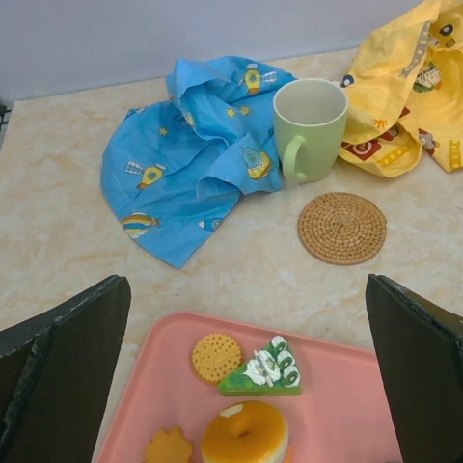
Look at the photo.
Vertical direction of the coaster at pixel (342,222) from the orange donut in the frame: up
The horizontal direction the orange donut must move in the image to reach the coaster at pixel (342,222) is right.
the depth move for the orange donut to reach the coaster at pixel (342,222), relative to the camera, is farther
